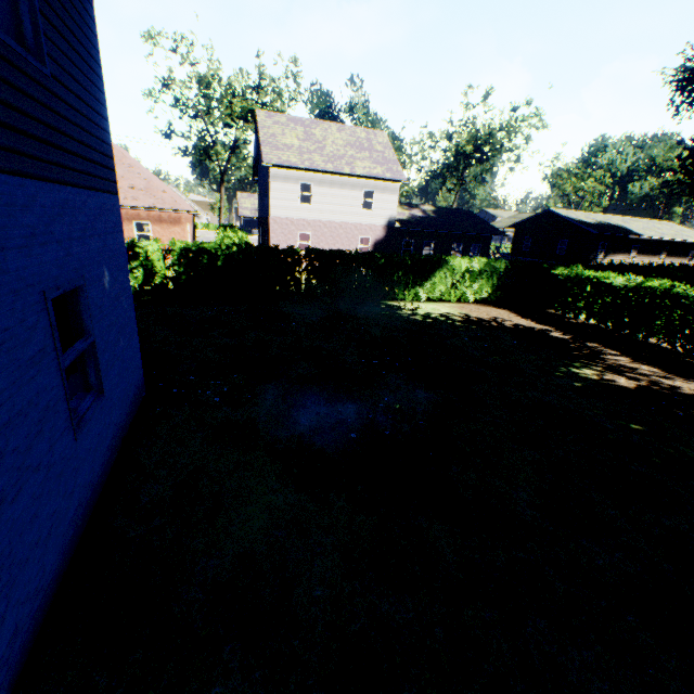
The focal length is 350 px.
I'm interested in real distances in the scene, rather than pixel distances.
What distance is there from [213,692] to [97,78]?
7.06 meters

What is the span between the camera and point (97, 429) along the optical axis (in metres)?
4.25

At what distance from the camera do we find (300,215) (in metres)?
26.2

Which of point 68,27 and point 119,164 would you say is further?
point 119,164

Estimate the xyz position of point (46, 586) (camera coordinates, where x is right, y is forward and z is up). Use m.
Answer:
(-2.59, 2.99, -2.06)

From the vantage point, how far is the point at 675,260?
41.1m

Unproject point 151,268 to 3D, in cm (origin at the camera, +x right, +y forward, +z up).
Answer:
(-732, 1298, 294)

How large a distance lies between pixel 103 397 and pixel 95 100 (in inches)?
157

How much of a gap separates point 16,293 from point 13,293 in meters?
0.04

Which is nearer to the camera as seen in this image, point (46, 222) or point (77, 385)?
point (46, 222)

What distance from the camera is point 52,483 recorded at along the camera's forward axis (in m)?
3.17

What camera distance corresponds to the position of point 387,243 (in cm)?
2916

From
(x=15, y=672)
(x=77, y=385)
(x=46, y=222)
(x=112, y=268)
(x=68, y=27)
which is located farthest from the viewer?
(x=77, y=385)

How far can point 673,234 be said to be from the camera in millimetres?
39719

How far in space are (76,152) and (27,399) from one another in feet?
9.68

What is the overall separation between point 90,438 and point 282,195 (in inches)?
968

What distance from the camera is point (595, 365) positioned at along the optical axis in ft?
33.1

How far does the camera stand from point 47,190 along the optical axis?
3.29 meters

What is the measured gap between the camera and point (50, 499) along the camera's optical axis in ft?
10.2

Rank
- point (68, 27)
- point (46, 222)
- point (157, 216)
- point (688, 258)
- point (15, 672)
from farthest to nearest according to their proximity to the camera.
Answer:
point (688, 258) → point (157, 216) → point (68, 27) → point (46, 222) → point (15, 672)

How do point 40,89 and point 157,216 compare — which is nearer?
point 40,89

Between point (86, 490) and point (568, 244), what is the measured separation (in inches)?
1773

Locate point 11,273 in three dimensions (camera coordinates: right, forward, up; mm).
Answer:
(-2599, 2688, 567)
